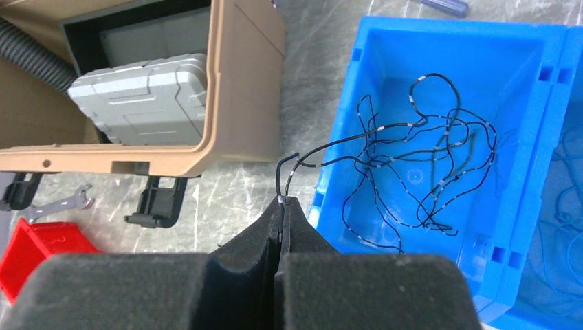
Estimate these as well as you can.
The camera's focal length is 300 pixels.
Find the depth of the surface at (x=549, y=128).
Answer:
8.2 in.
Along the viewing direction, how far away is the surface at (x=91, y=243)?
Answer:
21.1 in.
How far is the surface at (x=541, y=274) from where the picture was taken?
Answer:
11.3 in.
